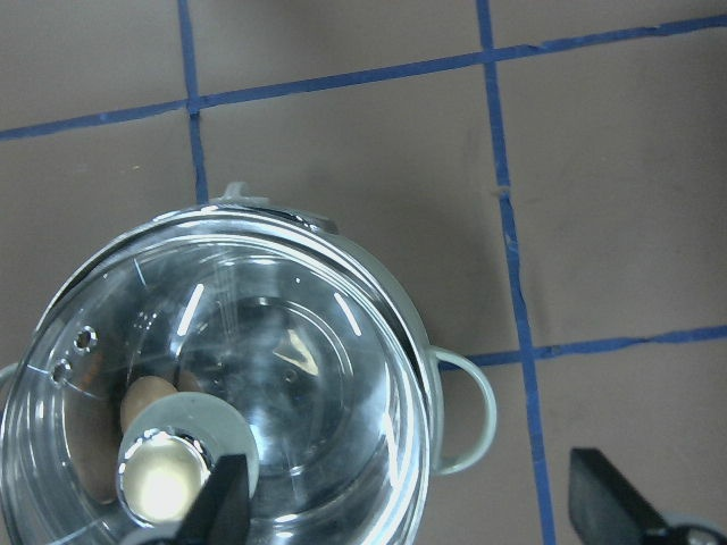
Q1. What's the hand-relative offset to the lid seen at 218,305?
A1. 12.0 cm left; 0.8 cm up; 22.9 cm forward.

